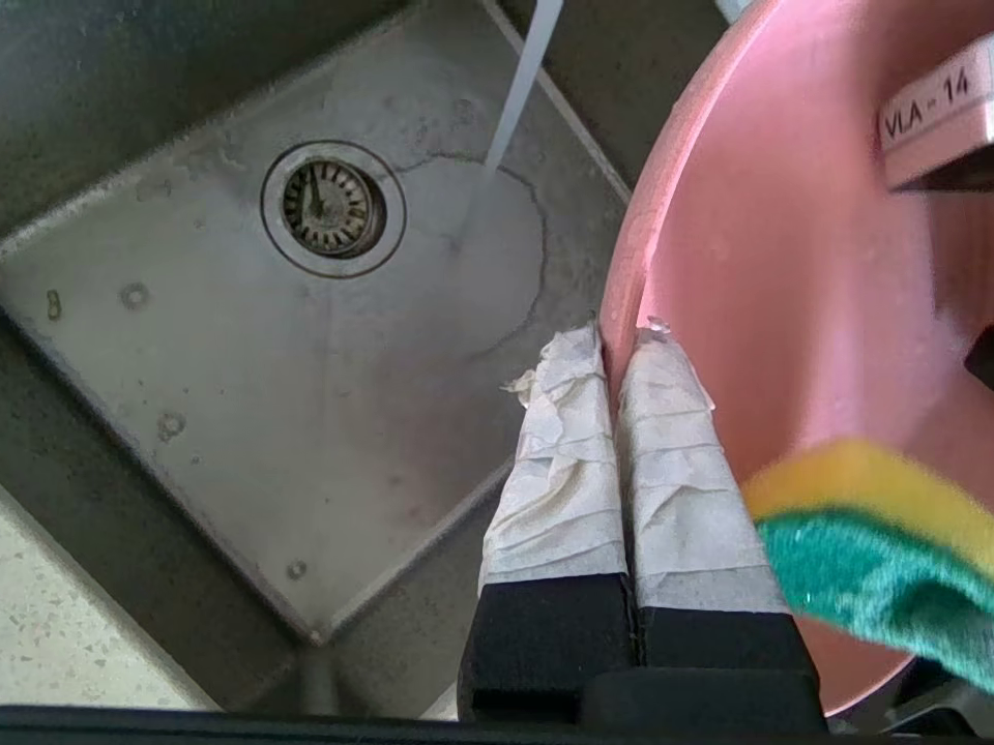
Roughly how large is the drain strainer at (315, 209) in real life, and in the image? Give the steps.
Actual span ≈ 11.7 cm
Opposite edges: (262, 209), (405, 209)
Span in the image = 405 - 262 = 143 px
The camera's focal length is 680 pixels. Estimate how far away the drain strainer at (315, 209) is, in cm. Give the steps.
Depth = focal length · actual span / span in the image = 680 · 11.7 / 143 = 55.6 cm
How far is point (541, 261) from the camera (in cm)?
62.7
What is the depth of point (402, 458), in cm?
56.7
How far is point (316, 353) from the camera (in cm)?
55.5
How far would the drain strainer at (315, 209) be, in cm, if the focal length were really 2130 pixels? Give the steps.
Depth = focal length · actual span / span in the image = 2130 · 11.7 / 143 = 174.3 cm
